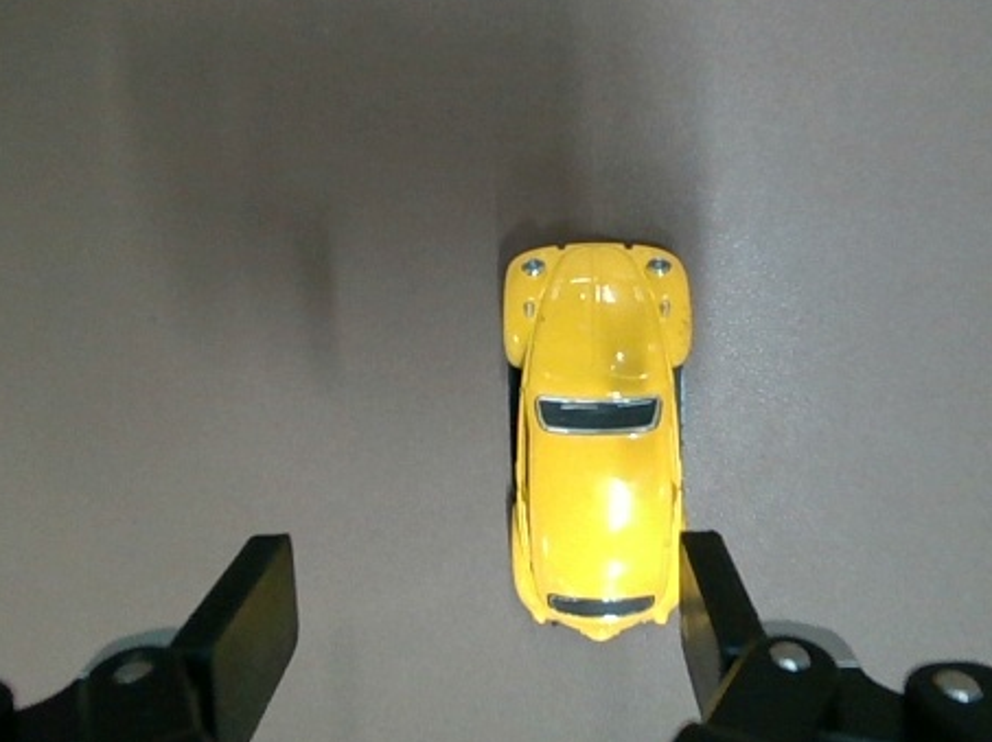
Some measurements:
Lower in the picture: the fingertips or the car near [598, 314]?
the fingertips

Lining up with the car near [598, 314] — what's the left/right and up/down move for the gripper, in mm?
right by 24, then up by 41

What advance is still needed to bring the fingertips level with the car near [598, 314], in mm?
37

